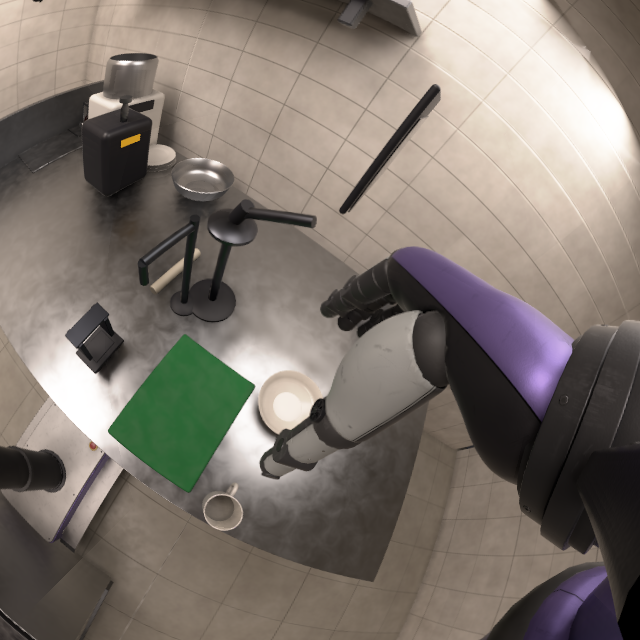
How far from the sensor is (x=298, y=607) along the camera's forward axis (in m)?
1.009

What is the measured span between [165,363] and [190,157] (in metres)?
1.158

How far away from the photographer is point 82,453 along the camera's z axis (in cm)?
80.4

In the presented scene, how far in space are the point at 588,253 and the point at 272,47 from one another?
1516 mm

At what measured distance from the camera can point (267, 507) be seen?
60.3cm

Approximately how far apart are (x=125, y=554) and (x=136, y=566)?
8.8cm

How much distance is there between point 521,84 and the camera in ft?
1.565

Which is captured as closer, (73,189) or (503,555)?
(73,189)

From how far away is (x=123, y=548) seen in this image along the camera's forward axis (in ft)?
2.670

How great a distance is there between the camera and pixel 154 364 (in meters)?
0.652

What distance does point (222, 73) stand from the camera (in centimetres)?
80.4

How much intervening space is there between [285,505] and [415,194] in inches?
44.91

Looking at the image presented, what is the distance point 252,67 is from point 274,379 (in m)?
1.218

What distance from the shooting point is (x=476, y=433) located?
8.7 centimetres

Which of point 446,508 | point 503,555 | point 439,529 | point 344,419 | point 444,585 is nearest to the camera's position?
point 344,419

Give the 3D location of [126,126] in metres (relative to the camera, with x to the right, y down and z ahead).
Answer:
(-0.690, -0.690, 0.629)

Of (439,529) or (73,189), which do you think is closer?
(73,189)

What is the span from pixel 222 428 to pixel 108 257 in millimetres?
670

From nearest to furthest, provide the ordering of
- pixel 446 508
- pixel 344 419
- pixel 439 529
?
1. pixel 344 419
2. pixel 439 529
3. pixel 446 508

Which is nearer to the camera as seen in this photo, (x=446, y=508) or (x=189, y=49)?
(x=189, y=49)

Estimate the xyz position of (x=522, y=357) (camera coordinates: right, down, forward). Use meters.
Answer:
(0.069, 0.013, 0.075)

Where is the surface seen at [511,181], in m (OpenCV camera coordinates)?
(0.693, -0.501, 0.733)

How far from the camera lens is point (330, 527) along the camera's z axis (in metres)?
0.639
